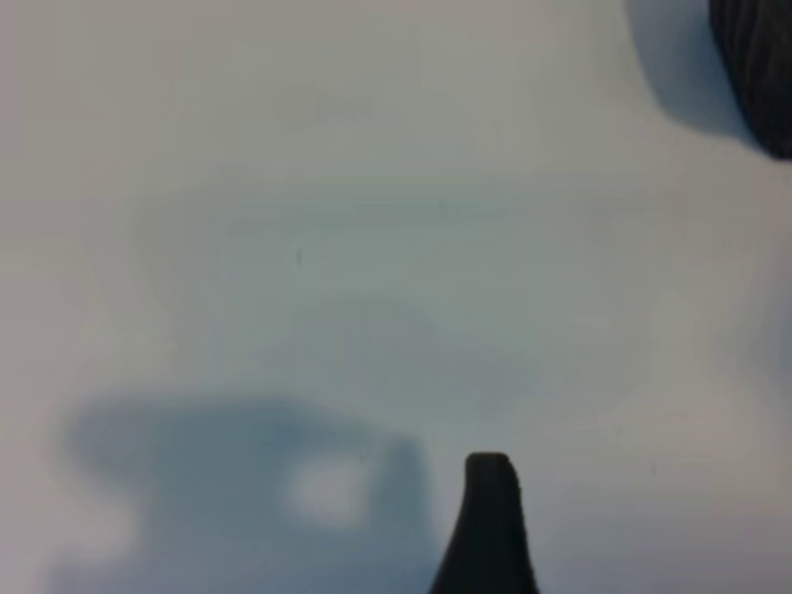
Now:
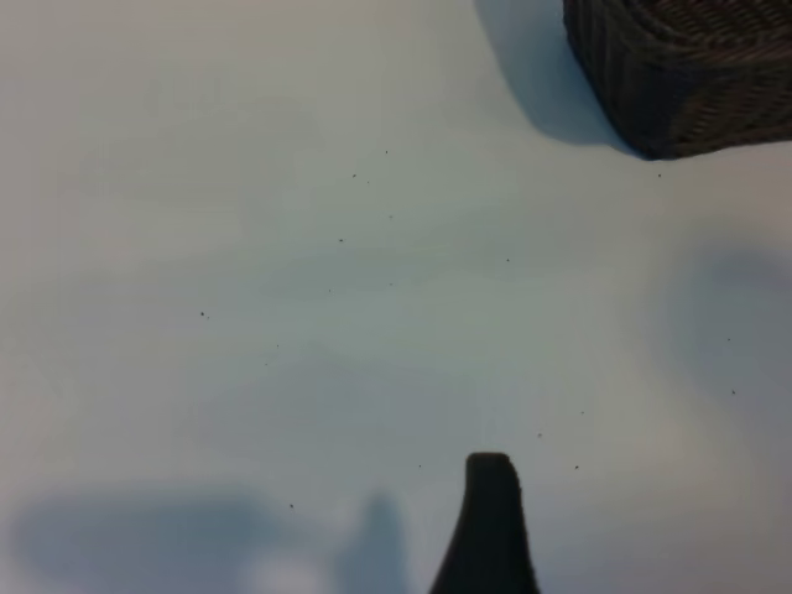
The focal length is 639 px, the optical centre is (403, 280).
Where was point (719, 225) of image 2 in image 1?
out of view
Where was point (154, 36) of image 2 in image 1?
out of view
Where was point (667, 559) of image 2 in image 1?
out of view
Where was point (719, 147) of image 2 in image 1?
out of view
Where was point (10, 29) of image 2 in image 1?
out of view
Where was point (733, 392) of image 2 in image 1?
out of view
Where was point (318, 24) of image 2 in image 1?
out of view
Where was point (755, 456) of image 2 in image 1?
out of view
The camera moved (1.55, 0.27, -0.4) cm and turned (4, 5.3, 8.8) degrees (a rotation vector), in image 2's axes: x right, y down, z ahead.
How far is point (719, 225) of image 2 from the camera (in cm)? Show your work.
In image 1: out of view, so can't triangulate
Depth ≈ 32.2 cm
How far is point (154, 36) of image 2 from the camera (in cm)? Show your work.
In image 1: out of view, so can't triangulate
Depth ≈ 37.8 cm
